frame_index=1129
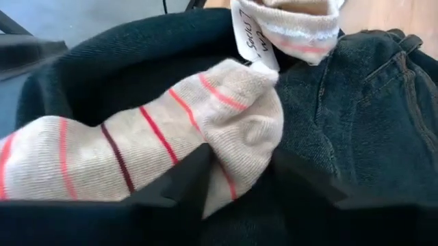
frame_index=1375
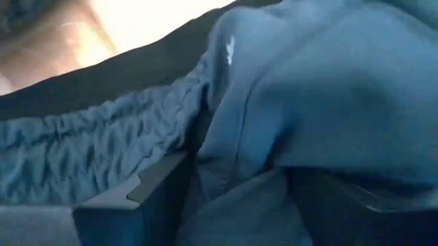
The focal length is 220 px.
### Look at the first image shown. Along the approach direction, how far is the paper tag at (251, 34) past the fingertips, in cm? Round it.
5

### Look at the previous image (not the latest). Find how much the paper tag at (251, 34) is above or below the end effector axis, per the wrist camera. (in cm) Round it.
6 up

